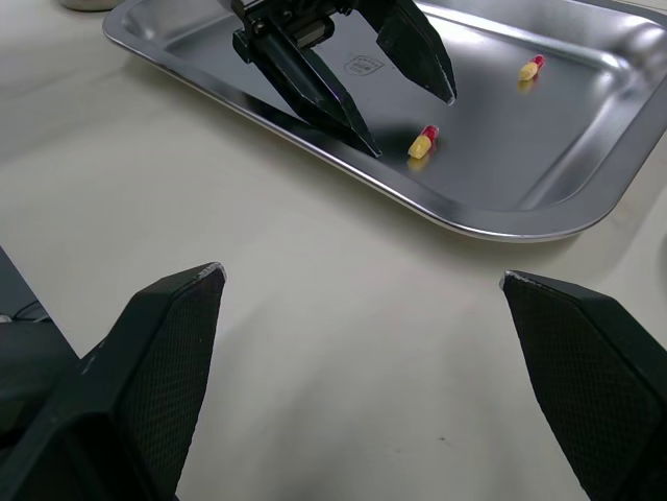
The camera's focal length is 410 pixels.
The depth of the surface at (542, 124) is 209 mm.
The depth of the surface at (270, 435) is 125 mm.
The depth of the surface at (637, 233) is 160 mm.
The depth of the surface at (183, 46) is 280 mm.
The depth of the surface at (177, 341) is 72 mm.
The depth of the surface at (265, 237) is 174 mm.
